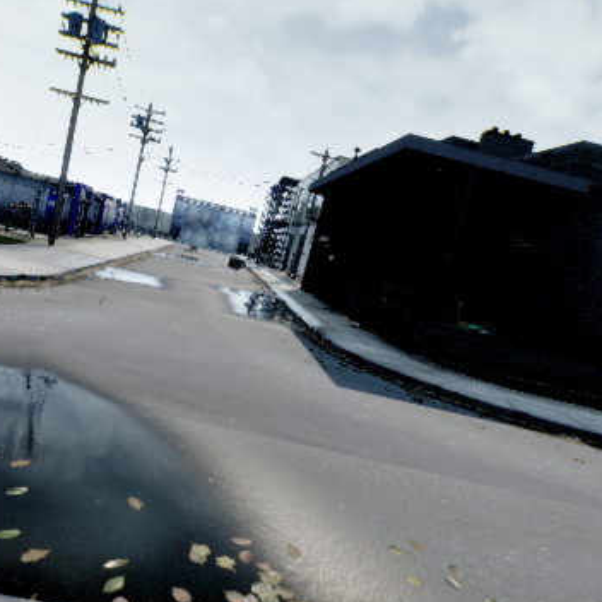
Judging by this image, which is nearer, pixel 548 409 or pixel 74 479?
pixel 74 479

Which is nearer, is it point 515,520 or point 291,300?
point 515,520

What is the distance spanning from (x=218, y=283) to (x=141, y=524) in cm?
2268

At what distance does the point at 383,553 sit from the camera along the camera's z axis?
15.1ft

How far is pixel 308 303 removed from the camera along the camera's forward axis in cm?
2508

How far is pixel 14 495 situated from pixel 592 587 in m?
5.00

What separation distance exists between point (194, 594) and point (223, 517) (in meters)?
1.07

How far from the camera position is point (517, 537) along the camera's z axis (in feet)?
18.8

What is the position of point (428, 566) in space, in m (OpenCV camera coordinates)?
(1.02, 2.21, 4.59)

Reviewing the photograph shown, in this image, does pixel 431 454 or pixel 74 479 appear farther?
pixel 431 454

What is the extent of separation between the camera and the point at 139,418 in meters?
6.01

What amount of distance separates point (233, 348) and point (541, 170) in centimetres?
1073

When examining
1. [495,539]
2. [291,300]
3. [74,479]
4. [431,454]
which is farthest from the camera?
[291,300]

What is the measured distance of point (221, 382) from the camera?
336 inches

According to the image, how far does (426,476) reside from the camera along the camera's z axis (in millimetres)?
6826

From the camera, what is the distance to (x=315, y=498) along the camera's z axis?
5.26 m

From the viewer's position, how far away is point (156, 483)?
15.1 ft

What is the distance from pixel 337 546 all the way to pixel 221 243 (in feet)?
245

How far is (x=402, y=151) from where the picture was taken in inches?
686

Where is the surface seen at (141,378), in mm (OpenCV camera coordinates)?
(-2310, 1126, 7523)

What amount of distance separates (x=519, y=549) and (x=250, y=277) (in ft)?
103

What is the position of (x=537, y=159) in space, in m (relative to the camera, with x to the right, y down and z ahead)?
(7.66, -4.59, 19.91)

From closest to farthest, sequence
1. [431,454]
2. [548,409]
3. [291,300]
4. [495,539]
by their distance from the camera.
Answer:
[495,539] < [431,454] < [548,409] < [291,300]
